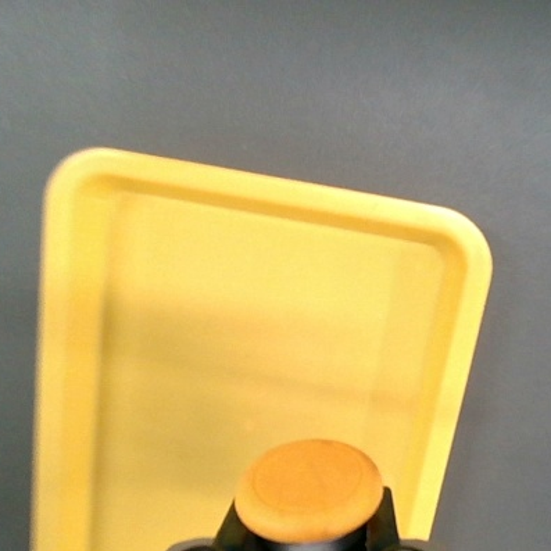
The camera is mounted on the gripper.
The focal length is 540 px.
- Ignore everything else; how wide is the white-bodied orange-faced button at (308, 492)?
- The real-world width of the white-bodied orange-faced button at (308, 492) is close to 3.8 centimeters.
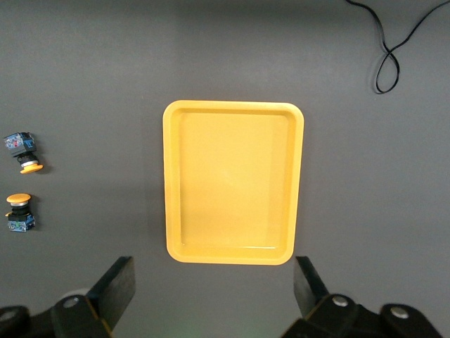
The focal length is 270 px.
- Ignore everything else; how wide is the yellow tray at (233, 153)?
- The real-world width of the yellow tray at (233, 153) is close to 26.2 centimeters.
